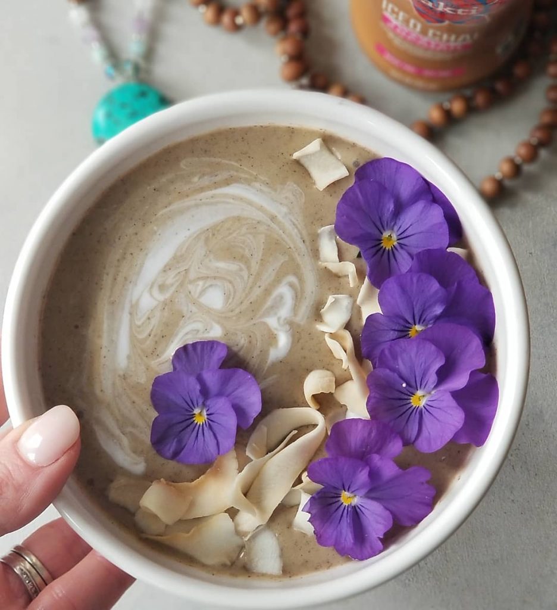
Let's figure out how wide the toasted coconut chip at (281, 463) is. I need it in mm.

15 millimeters, roughly.

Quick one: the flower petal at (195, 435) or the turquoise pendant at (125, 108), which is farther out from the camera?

The turquoise pendant, by depth.

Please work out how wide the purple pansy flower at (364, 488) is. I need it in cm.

Best guess: 3.4 centimeters.

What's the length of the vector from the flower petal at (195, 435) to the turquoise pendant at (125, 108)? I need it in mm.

About 117 millimeters.

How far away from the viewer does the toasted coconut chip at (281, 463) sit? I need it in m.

0.269 meters or so.

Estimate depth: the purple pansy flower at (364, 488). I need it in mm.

Estimated at 262 millimeters.

